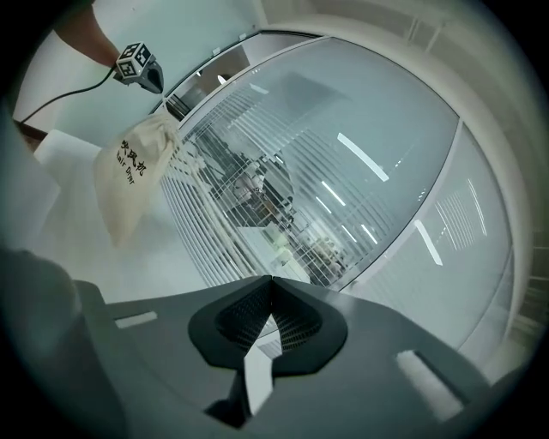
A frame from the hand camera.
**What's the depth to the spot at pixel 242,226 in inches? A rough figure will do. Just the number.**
18

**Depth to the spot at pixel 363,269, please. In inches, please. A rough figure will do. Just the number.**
13

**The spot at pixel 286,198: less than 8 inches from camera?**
No

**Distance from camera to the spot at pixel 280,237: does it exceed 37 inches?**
No

